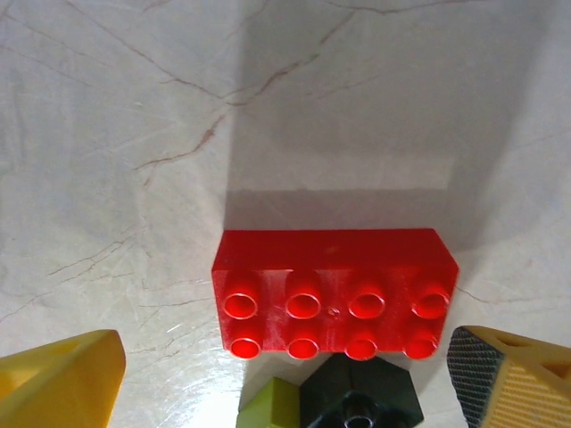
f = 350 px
1. Moving left or right — which one takes the gripper toward the red lego seen at [358, 293]?
right
2. Should the gripper move down or up in the image if it needs to close in on the red lego seen at [358, 293]?
up
3. In the image, should the lime-green lego seen at [274, 409] move up or down to reach the red lego seen at [358, 293]?
up
4. The red lego seen at [358, 293] stays put while the lime-green lego seen at [274, 409] is moved to it. Is that move closer to the camera or farther from the camera?
closer
